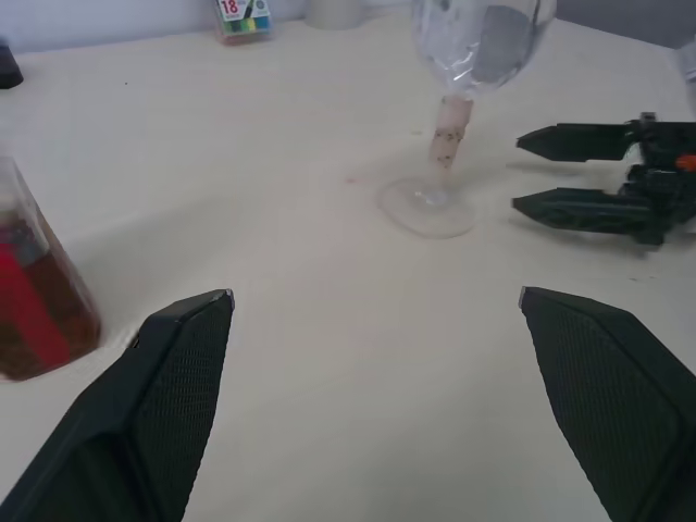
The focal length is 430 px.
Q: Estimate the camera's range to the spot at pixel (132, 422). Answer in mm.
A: 57 mm
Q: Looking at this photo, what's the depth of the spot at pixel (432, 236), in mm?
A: 273 mm
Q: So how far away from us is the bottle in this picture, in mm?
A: 167 mm
